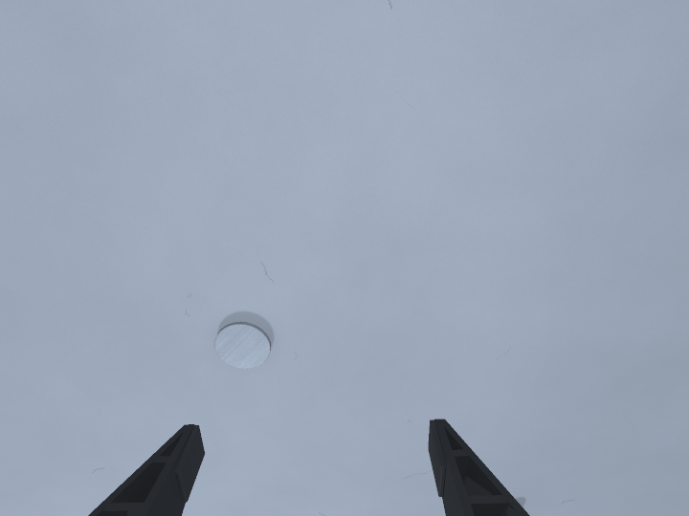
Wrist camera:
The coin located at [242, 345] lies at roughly 18.1 centimeters from the camera.
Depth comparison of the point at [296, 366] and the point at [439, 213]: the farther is the point at [296, 366].
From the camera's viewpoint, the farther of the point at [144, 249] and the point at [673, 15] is the point at [144, 249].
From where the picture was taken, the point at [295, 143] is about 14.6 centimeters away.
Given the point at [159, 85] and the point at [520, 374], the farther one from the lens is the point at [520, 374].
